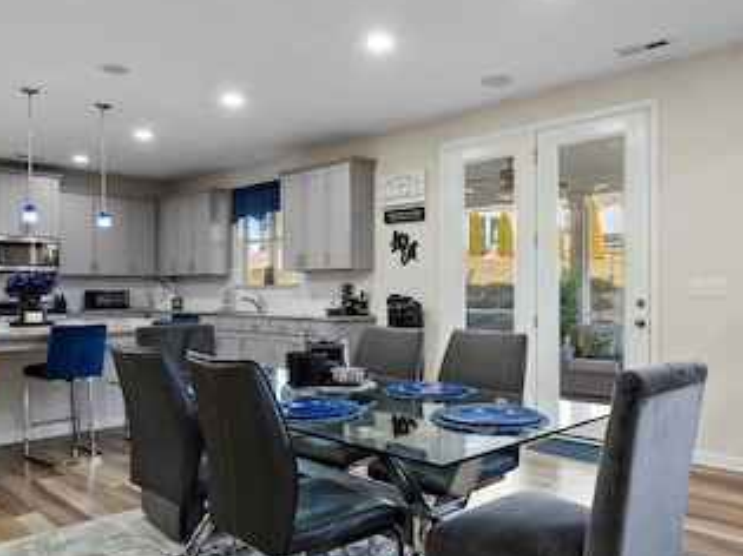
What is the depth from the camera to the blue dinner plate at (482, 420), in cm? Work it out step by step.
Edges: (432, 418), (547, 418)
Real size across the line of sight: about 38.4 cm
Size in pixels = 547 - 432 = 115 px
Focal length: about 660 px
Depth = focal length * real size / size in pixels = 660 * 38.4 / 115 = 220.4 cm
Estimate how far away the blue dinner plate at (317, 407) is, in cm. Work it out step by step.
Edges: (281, 409), (363, 407)
Real size across the line of sight: about 28.8 cm
Size in pixels = sqrt((363 - 281)^2 + (409 - 407)^2) = 82 px
Depth = focal length * real size / size in pixels = 660 * 28.8 / 82 = 231.8 cm
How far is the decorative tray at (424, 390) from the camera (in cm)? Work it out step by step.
Edges: (384, 389), (475, 391)
Real size across the line of sight: about 37.9 cm
Size in pixels = sqrt((475 - 384)^2 + (391 - 389)^2) = 91 px
Depth = focal length * real size / size in pixels = 660 * 37.9 / 91 = 274.9 cm
